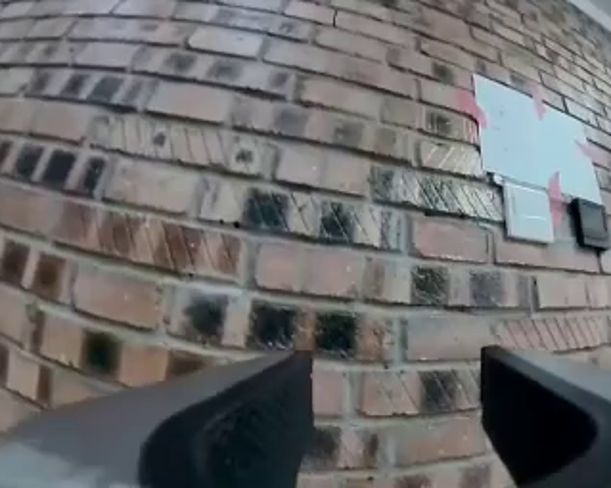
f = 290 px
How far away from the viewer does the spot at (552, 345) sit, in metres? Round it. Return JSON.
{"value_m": 0.30}
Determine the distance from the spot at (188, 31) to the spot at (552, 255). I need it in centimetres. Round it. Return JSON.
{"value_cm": 66}
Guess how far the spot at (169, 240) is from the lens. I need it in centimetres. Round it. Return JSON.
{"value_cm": 32}
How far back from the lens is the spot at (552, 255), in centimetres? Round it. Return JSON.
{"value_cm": 33}
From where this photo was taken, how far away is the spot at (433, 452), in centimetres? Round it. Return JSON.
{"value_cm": 27}
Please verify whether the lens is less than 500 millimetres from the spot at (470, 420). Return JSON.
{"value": true}
